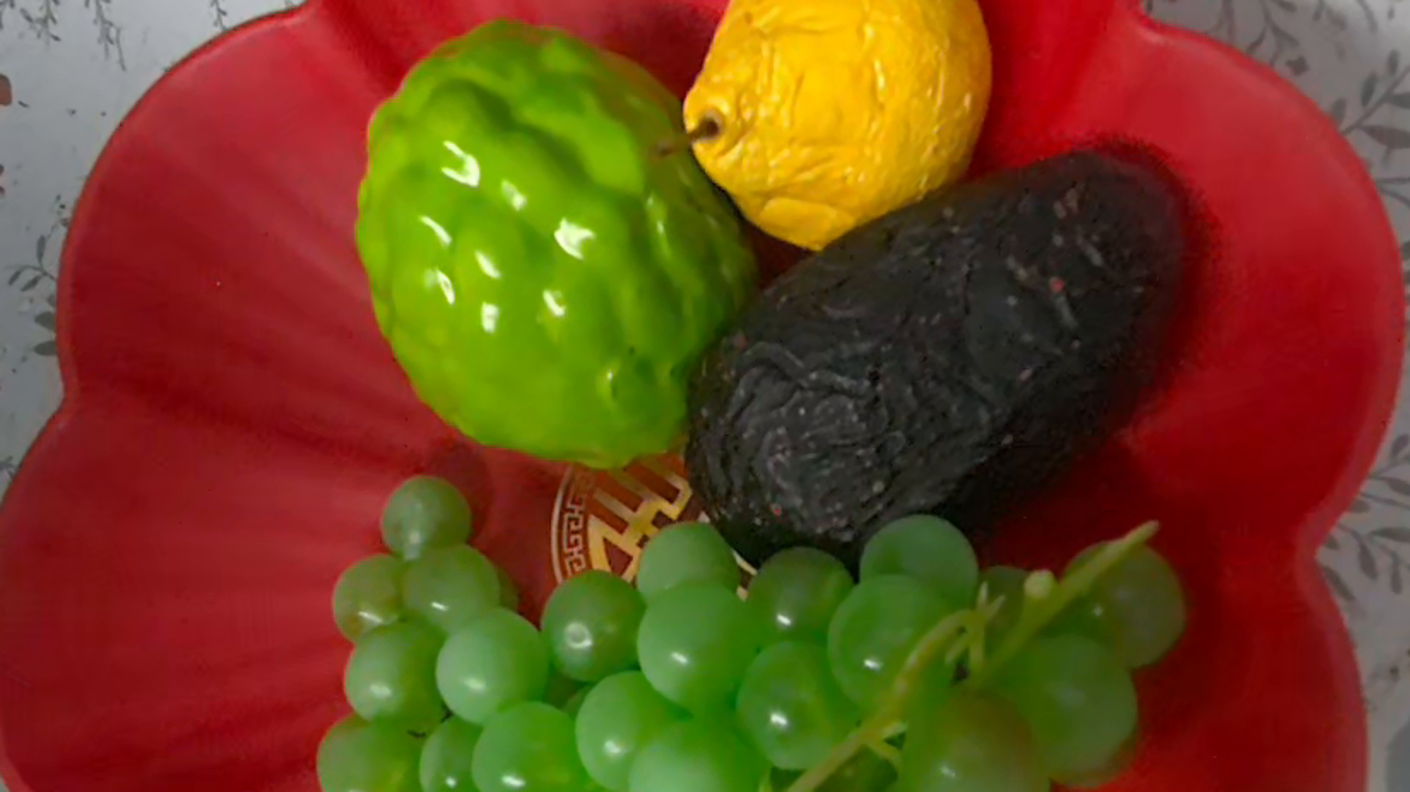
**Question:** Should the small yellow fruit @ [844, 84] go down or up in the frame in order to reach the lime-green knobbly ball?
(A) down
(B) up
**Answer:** A

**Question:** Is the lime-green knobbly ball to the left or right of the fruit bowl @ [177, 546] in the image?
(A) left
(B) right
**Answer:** B

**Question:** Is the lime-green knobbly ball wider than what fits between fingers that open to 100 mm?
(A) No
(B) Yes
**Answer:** A

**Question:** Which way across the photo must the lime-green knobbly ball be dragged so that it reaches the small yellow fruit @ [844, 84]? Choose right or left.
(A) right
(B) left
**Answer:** A

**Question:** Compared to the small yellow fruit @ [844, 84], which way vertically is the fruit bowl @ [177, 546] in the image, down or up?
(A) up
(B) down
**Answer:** B

